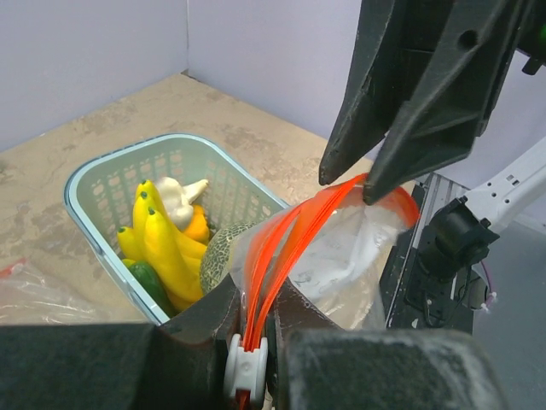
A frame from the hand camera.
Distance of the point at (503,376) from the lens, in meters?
0.475 m

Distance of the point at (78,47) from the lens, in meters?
0.651 m

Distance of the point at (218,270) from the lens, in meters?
0.338 m

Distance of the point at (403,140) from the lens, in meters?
0.147 m

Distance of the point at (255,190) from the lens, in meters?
0.426 m

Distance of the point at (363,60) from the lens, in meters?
0.163 m

